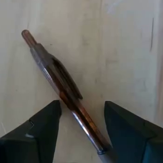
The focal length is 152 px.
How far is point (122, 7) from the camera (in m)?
0.107
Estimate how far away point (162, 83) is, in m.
0.108
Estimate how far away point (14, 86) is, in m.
0.103
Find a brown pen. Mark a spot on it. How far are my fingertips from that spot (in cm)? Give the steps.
Where the fingertips would meet: at (81, 107), depth: about 11.0 cm
Brown pen: at (57, 79), depth: about 9.9 cm
Forward = object depth - fingertip depth = 9.9 - 11.0 = -1.1 cm
Right of the fingertips: about -1.7 cm
Down from the fingertips: about -2.0 cm
Total distance = sqrt(forward^2 + right^2 + down^2) = sqrt((-1.1)^2 + (-1.7)^2 + (-2.0)^2) = 2.8 cm
